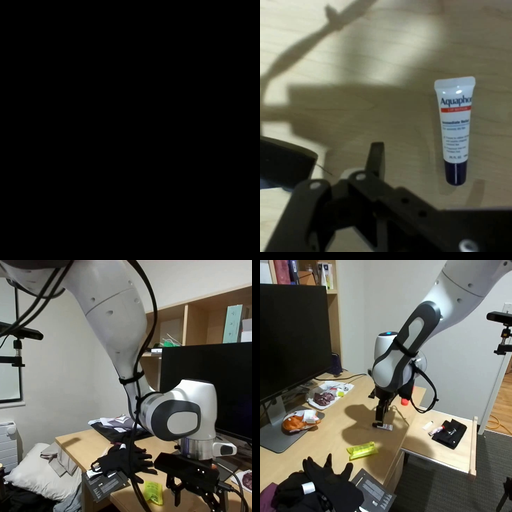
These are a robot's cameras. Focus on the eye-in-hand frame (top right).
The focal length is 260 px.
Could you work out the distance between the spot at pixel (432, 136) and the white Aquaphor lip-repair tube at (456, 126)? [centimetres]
I get 2.7 cm.
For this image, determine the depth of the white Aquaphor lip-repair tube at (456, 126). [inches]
I'd estimate 7.2 in.
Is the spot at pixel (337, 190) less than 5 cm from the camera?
No.
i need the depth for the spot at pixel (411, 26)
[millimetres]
179 mm, roughly.
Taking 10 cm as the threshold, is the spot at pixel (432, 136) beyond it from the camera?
Yes.
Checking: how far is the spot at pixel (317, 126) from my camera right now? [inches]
Somewhere near 8.4 in.
